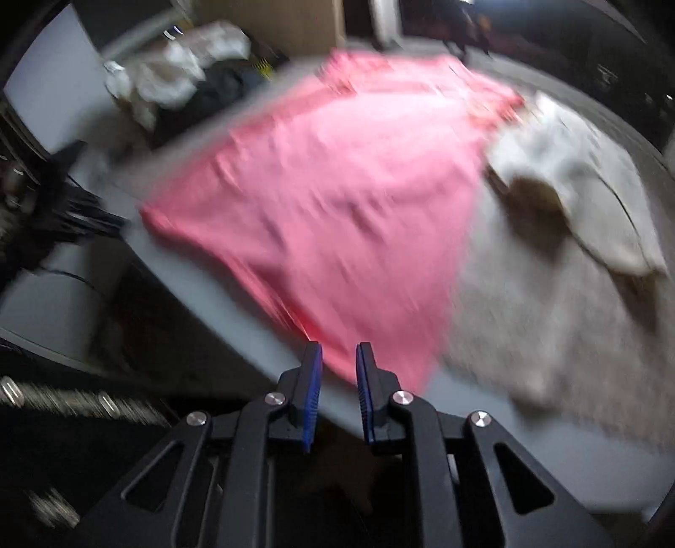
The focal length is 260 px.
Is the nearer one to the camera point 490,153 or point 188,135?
point 490,153

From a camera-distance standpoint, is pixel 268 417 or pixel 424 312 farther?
pixel 424 312

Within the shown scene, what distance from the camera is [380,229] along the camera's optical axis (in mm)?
238

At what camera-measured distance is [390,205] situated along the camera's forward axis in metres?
0.248

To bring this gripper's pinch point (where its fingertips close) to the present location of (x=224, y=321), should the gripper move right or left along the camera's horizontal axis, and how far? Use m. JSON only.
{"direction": "left", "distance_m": 0.111}

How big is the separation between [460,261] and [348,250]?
0.330ft

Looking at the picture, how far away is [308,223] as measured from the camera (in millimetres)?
256

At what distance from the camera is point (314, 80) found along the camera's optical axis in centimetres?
44.0

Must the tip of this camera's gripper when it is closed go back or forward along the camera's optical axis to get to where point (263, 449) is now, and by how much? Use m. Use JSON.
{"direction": "back", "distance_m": 0.073}

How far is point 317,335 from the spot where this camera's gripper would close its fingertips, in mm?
80

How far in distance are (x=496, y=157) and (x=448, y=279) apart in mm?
180

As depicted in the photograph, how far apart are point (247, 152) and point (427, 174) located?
0.256 metres

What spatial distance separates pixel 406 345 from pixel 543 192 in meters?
0.207

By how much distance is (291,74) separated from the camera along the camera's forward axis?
490 mm

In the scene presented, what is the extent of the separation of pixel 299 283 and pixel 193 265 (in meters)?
0.143

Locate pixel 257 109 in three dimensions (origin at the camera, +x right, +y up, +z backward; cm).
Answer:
(-15.7, 33.8, -41.6)

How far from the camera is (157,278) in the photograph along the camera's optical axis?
28.0 centimetres

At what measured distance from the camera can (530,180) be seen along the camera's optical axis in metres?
0.192

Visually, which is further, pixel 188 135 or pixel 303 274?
pixel 188 135

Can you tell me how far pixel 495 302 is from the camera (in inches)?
7.37

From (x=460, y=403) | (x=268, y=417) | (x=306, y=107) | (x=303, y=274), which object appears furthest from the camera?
(x=306, y=107)

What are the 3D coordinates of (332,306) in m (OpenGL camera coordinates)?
(-0.004, -0.022, -0.214)

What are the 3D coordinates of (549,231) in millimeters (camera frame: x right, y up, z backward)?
(221, 51, -200)

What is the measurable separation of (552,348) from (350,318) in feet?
0.591

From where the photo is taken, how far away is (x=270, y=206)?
0.277 meters

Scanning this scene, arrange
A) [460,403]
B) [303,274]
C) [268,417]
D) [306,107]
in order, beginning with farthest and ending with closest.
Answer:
[306,107], [303,274], [460,403], [268,417]

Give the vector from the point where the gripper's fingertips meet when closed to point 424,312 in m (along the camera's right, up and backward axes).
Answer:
(0.068, 0.011, -0.068)
